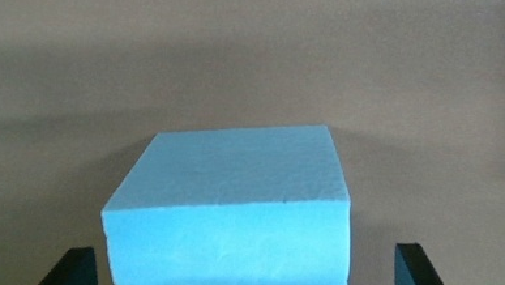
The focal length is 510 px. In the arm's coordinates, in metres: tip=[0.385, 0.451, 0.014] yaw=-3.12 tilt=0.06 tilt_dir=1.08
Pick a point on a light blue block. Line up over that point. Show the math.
Light blue block: pixel (231, 258)
Where the gripper would land: (246, 254)
Error right in the picture ≈ 0.002 m
Error up in the picture ≈ 0.024 m
Picture right, in the arm's axes = (cos(yaw), sin(yaw)) = (cos(-3.12), sin(-3.12)) = (-1.000, -0.022)
Picture up, in the arm's axes = (-sin(yaw), cos(yaw)) = (0.022, -1.000)
Move = error right * picture right + error up * picture up = 0.002 * (-1.000, -0.022) + 0.024 * (0.022, -1.000) = (-0.001, -0.024) m
Goal = tip + move = (0.385, 0.451) + (-0.001, -0.024) = (0.384, 0.427) m
Length of the move = sqrt((-0.001)^2 + (-0.024)^2) = 0.024 m
Already lined up (within 0.02 m)? 0.024 >= 0.02, so no
